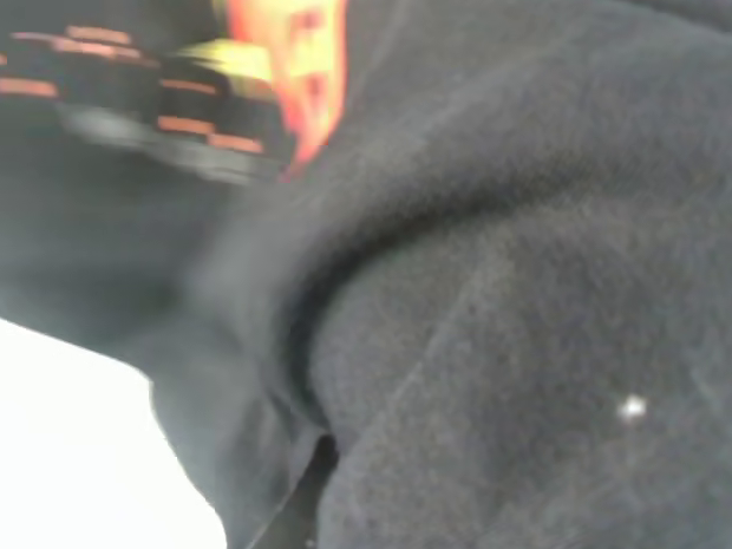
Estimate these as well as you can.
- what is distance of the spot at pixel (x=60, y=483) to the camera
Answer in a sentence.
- I'd estimate 30.1 centimeters.
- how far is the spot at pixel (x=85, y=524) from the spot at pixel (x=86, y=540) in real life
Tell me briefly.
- Approximately 0.7 centimeters.
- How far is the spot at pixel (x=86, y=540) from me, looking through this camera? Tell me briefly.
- 30.3 centimeters.
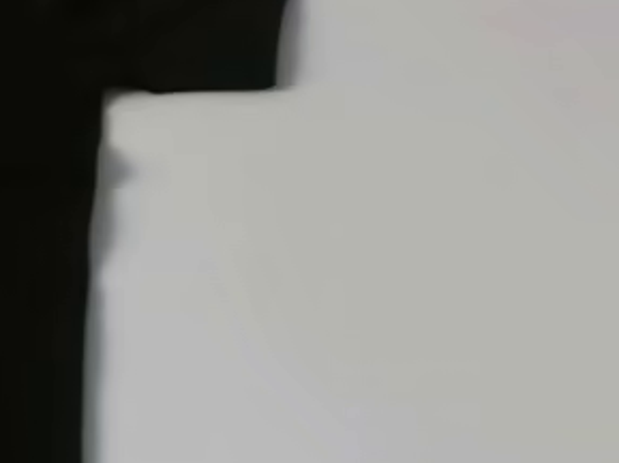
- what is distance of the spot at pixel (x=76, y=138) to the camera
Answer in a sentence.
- I'd estimate 51.0 centimeters.
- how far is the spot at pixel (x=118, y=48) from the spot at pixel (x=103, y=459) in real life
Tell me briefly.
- Approximately 20.0 centimeters.
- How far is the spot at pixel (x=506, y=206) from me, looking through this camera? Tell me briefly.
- 50.3 centimeters.
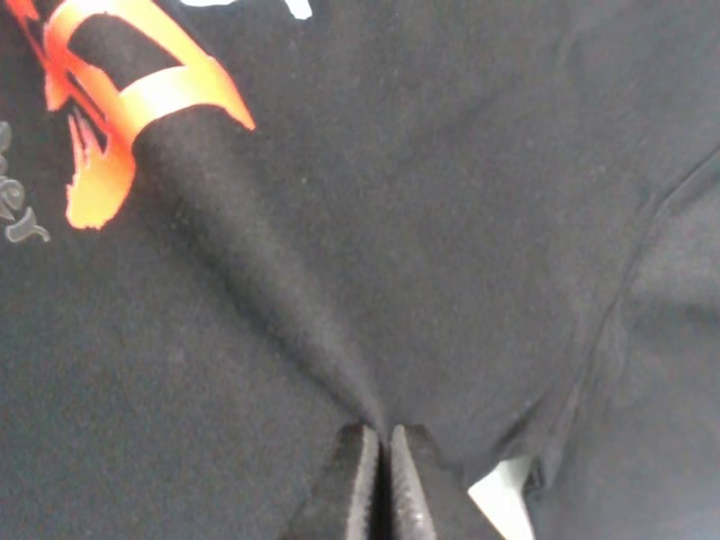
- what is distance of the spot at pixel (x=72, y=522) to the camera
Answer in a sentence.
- I'd estimate 18.6 centimeters.
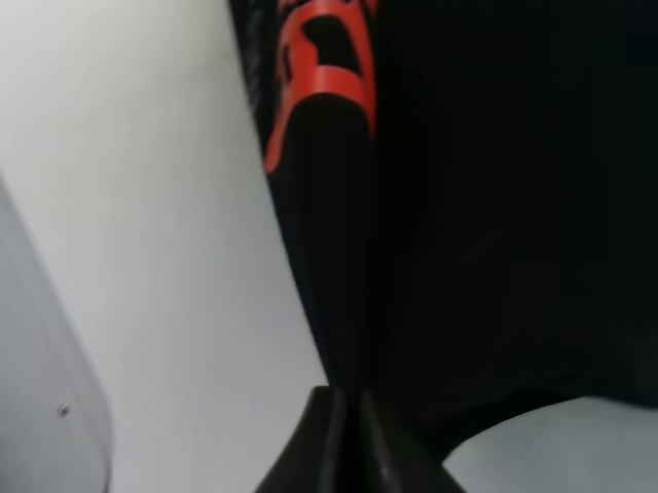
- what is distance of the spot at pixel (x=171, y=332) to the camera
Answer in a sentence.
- I'd estimate 30.0 centimeters.
